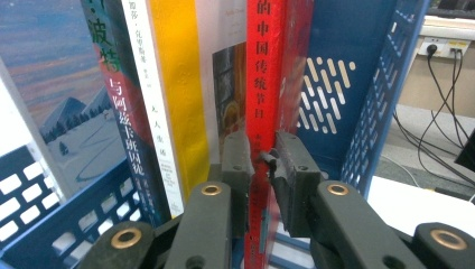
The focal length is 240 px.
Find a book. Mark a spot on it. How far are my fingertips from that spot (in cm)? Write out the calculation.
Where the fingertips would meet: pixel (256, 149), depth ≈ 11.2 cm
Book: pixel (104, 15), depth ≈ 11.5 cm
Forward = object depth − fingertip depth = 11.5 − 11.2 = 0.3 cm
Right of the fingertips ≈ -7.2 cm
Down from the fingertips ≈ -6.4 cm
Straight-line distance = √(forward² + right² + down²) = √(0.3² + (-7.2)² + (-6.4)²) = 9.6 cm
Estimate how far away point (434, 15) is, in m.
1.164
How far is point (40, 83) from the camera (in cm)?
16.8
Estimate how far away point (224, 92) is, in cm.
20.0
